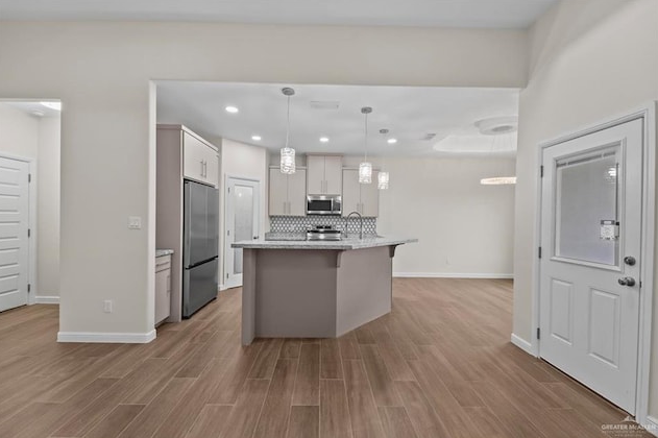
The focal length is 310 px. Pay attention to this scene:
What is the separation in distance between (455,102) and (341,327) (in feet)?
9.59

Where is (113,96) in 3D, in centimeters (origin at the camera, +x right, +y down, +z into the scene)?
(-219, -124, 316)

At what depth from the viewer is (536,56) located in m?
3.07

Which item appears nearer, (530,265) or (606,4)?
(606,4)

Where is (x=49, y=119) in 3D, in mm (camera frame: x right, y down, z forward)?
(-4074, -1449, 4538)

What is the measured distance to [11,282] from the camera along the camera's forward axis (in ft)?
14.0

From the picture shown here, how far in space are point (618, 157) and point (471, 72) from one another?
1590 mm

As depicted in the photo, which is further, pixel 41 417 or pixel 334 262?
pixel 334 262

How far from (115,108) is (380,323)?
375cm

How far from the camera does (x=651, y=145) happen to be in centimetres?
195

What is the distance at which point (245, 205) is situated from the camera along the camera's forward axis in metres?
6.05

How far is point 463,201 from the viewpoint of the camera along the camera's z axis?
23.3 feet

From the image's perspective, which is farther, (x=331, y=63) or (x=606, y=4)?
(x=331, y=63)

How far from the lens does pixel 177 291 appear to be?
12.6ft

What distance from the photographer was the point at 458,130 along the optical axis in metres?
4.96

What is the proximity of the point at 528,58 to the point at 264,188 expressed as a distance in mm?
4838

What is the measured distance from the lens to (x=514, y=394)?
7.51 ft

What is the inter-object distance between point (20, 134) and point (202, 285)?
3278mm

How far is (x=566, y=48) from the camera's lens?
267 centimetres

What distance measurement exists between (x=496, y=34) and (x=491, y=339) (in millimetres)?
3190

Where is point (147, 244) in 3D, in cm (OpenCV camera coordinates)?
(-184, 26, 316)

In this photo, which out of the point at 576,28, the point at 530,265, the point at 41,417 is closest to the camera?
the point at 41,417

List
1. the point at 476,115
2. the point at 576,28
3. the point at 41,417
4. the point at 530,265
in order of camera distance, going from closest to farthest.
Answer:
the point at 41,417 < the point at 576,28 < the point at 530,265 < the point at 476,115
